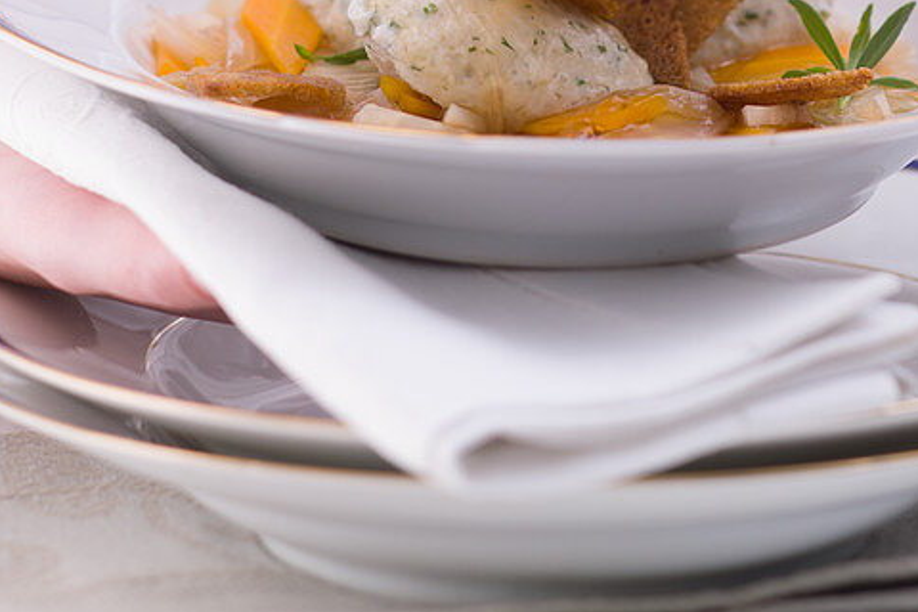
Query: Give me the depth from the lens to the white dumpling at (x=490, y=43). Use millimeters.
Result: 629 mm.
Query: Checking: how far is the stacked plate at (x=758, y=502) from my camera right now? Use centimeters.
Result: Looks like 58.1 cm.
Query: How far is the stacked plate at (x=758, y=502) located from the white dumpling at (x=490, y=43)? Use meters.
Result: About 0.102 m.
